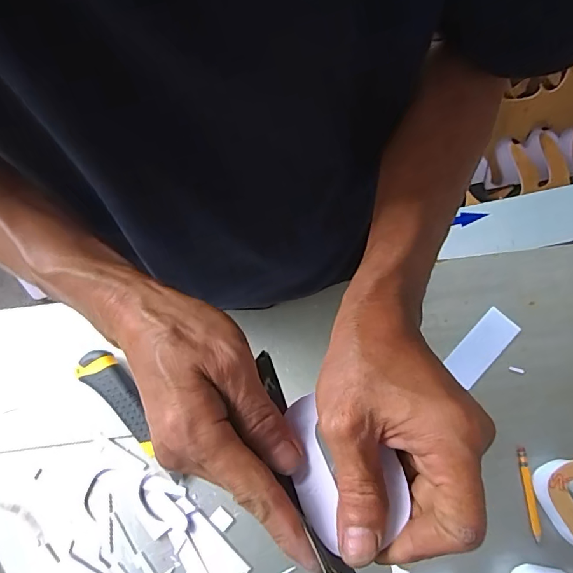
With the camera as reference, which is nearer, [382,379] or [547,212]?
[382,379]

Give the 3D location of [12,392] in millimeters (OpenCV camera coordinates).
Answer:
(-305, 121, 551)

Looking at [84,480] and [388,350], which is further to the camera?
[84,480]

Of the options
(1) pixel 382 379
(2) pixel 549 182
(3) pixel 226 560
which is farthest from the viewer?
(2) pixel 549 182

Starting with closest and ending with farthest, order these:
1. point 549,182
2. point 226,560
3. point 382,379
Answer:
point 382,379, point 226,560, point 549,182

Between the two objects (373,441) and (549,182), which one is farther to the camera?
(549,182)

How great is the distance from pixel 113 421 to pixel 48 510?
0.354 feet

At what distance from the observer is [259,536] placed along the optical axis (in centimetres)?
45.2

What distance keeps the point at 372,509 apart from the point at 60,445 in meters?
0.409

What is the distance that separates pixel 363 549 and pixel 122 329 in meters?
0.163

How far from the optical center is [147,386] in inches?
9.13

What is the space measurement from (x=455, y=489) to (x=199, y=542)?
353 millimetres

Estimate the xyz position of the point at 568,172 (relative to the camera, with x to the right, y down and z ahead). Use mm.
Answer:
(787, -318, 1265)

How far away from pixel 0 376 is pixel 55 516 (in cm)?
17.4

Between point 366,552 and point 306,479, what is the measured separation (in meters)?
0.048

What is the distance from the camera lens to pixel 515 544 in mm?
420

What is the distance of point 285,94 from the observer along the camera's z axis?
288 millimetres

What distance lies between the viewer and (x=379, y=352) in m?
0.215

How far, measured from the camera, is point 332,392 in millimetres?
216

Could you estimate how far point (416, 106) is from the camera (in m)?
0.279

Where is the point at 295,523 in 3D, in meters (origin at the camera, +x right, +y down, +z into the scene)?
(0.004, 0.110, 0.208)

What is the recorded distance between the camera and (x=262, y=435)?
9.00 inches

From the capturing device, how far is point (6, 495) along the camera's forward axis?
1.627 feet
